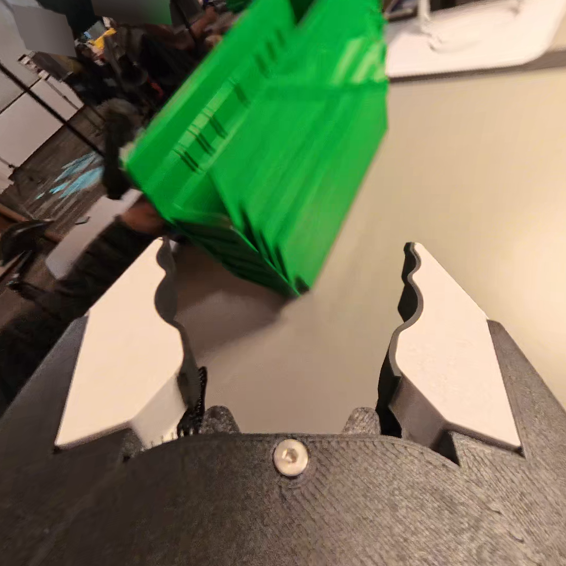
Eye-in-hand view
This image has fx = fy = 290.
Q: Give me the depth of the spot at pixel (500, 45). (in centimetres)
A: Close to 35.5 centimetres.
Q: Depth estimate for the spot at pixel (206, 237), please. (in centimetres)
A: Roughly 25.1 centimetres.
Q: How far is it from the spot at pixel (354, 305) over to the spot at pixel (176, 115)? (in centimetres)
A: Around 23.7 centimetres.
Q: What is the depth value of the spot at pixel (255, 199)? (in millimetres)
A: 197 millimetres from the camera.
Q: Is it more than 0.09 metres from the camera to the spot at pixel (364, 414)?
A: No
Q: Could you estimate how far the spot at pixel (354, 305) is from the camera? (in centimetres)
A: The spot at pixel (354, 305) sits about 28.6 centimetres away.
